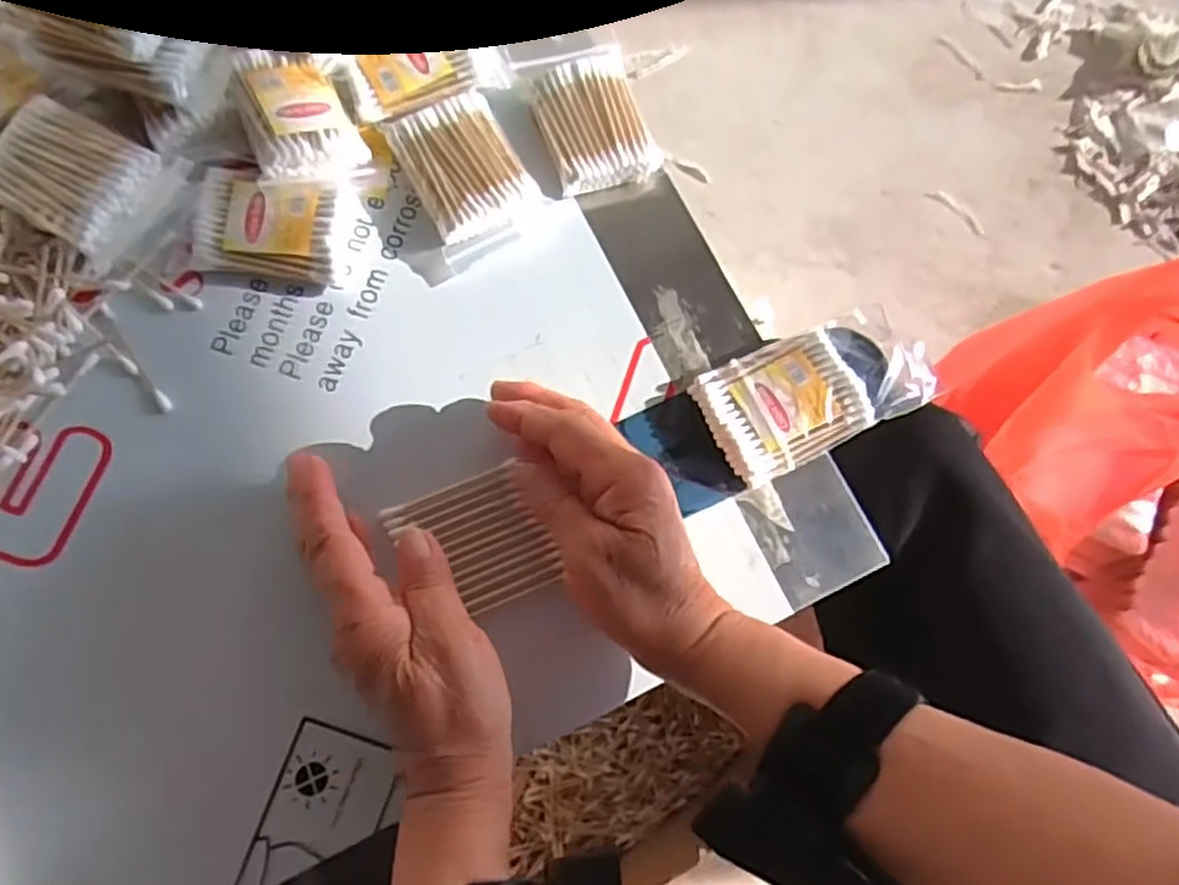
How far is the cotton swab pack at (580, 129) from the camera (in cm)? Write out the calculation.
Edge pixels: (564, 54), (616, 187)
Real size: about 8.1 cm
Apparent size = sqrt((616 - 564)^2 + (187 - 54)^2) = 143 px
Focal length: about 770 px
Distance = focal length * real size / apparent size = 770 * 8.1 / 143 = 43.6 cm
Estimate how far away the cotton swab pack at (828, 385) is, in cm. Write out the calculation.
Edge pixels: (716, 445), (922, 343)
Real size: about 12.1 cm
Apparent size = sqrt((922 - 716)^2 + (445 - 343)^2) = 230 px
Distance = focal length * real size / apparent size = 770 * 12.1 / 230 = 40.5 cm
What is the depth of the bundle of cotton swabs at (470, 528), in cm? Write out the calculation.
Edge pixels: (378, 519), (513, 462)
Real size: about 7.1 cm
Apparent size = sqrt((513 - 378)^2 + (519 - 462)^2) = 147 px
Distance = focal length * real size / apparent size = 770 * 7.1 / 147 = 37.2 cm
